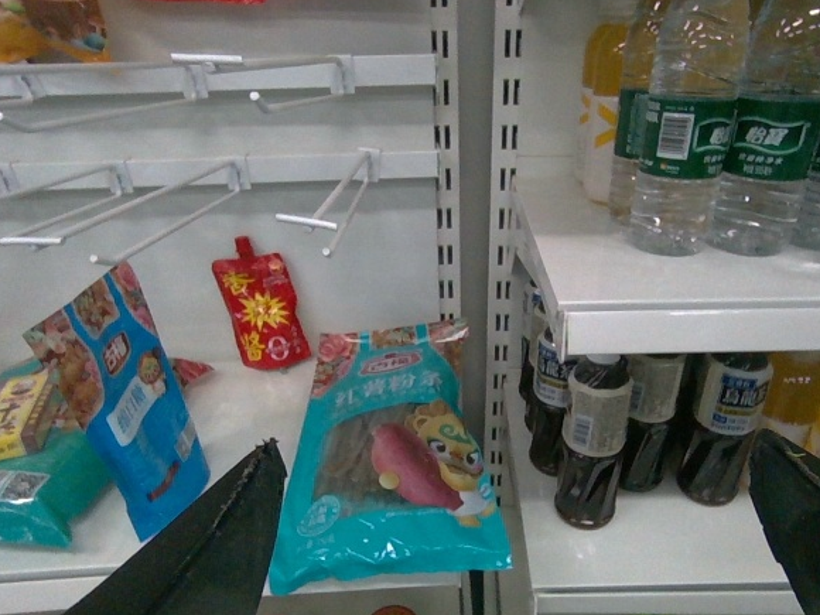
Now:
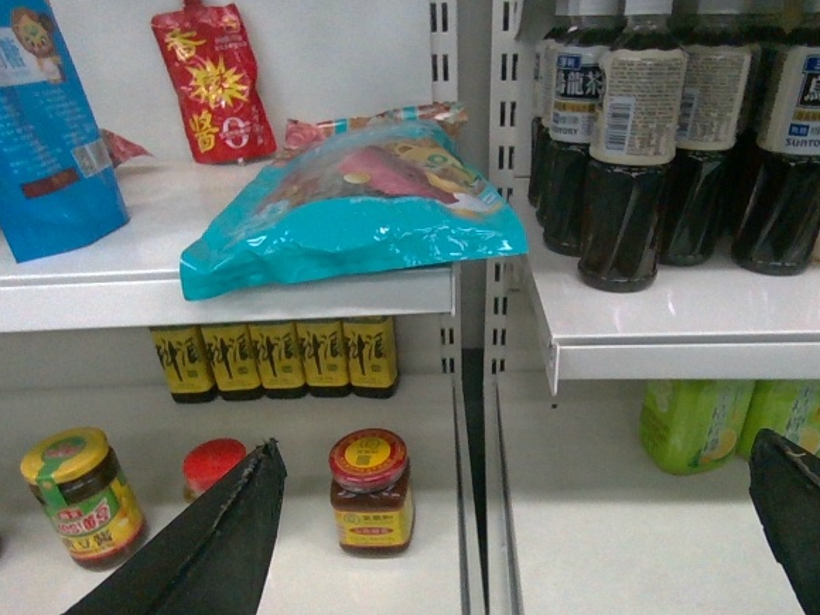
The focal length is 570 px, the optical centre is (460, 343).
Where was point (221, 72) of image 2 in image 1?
[267, 301]
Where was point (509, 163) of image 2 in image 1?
[504, 356]
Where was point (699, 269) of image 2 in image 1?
[650, 495]
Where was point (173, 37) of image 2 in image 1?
[229, 277]
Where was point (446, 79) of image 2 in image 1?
[450, 297]
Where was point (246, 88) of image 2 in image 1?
[287, 313]
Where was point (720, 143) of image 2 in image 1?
[662, 418]
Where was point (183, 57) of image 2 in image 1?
[236, 292]
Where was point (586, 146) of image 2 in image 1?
[561, 411]
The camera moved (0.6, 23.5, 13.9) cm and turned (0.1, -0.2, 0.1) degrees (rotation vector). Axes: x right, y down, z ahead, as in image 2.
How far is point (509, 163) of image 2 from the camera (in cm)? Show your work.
Same point in image 1: (504, 356)
Lens distortion: small
Without the rotation = (504, 356) rotated by (-0.1, 0.2, -0.1) degrees = (506, 357)
Disparity in y = 357 - 163 = 194 px
Pixels from centre = 357 - 343 = 14 px
Depth = (focal length * move down - pixels from centre * move ahead) / disparity = (570 * 23.5 - 14 * 13.9) / 194 = (13395 - 194.6) / 194 = 13200.4 / 194 = 68.0 cm
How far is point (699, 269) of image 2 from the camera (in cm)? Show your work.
Same point in image 1: (650, 495)
Lens distortion: small
Without the rotation = (650, 495) rotated by (-0.1, 0.2, -0.1) degrees = (653, 496)
Disparity in y = 496 - 269 = 227 px
Pixels from centre = 496 - 343 = 153 px
Depth = (focal length * move down - pixels from centre * move ahead) / disparity = (570 * 23.5 - 153 * 13.9) / 227 = (13395 - 2126.7) / 227 = 11268.3 / 227 = 49.6 cm
